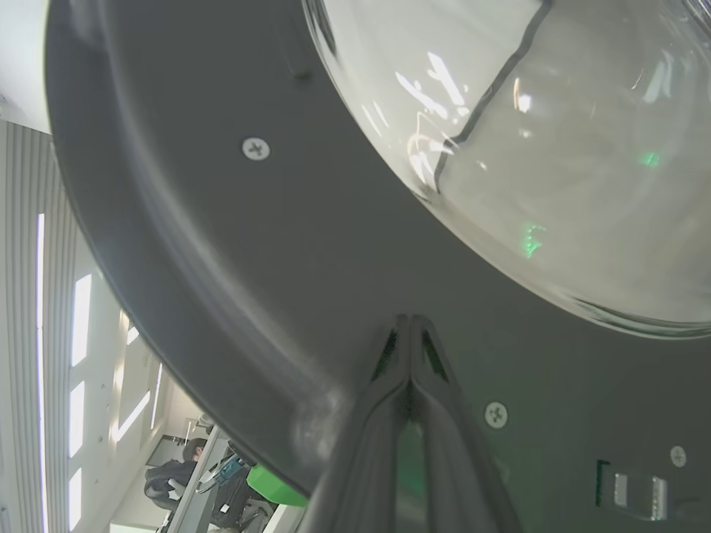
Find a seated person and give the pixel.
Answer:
(178, 469)

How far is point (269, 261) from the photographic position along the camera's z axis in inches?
4.38

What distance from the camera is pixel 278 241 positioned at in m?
0.114

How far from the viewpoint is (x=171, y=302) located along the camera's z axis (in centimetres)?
10.1

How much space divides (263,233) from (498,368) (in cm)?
8.7

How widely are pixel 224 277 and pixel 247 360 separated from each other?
0.079ft

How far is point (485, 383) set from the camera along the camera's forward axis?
4.49 inches

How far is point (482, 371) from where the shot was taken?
115 mm

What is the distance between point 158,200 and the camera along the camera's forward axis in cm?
11.2

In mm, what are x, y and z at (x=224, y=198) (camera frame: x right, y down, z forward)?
(-40, -20, 116)

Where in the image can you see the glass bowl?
(592, 147)

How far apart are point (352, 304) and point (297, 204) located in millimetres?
37

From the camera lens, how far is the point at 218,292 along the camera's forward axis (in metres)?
0.105

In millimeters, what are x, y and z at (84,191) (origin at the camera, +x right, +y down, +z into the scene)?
(-75, -21, 109)

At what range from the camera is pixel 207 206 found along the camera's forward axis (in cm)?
11.4

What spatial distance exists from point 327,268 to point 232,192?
37 millimetres
